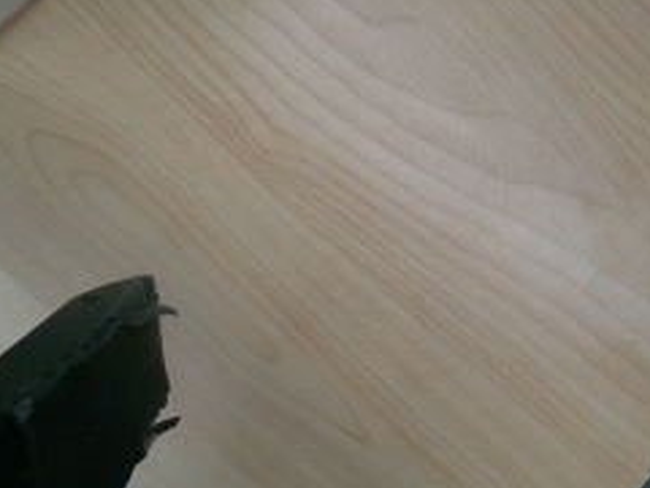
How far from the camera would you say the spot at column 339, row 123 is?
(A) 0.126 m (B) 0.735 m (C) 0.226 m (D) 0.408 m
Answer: (C)
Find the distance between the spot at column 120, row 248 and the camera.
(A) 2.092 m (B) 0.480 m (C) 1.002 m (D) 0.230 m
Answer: (D)
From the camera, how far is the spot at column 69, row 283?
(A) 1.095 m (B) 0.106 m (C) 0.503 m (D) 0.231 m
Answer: (D)
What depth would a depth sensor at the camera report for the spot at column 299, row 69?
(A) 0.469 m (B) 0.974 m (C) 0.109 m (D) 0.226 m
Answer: (D)
